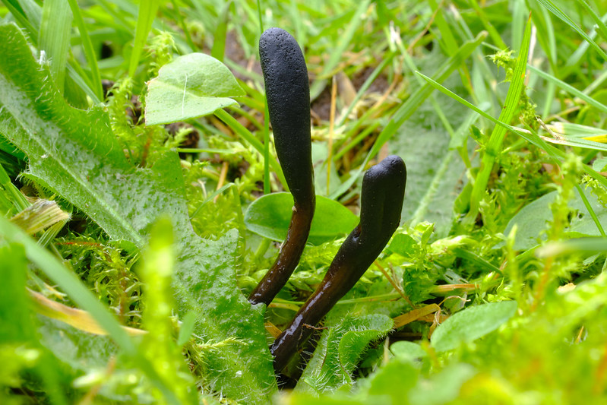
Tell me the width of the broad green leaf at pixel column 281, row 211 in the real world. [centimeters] approximately 1.0cm
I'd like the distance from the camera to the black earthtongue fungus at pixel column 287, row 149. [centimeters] approximately 11.5cm
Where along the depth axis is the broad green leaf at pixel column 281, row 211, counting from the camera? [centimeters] approximately 13.5cm
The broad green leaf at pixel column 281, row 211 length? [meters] approximately 0.022m
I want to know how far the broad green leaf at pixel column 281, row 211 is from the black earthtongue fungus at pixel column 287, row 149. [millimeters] approximately 22mm
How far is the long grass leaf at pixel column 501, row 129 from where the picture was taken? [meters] approximately 0.134m
